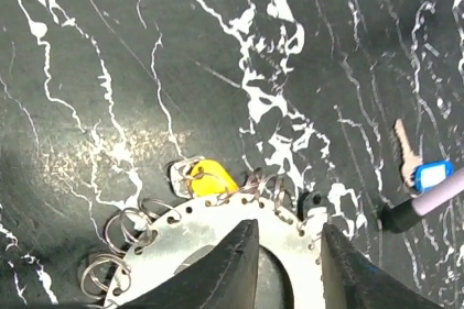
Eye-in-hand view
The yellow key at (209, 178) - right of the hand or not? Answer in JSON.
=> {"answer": false}
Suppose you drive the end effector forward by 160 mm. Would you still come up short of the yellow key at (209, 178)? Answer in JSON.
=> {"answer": false}
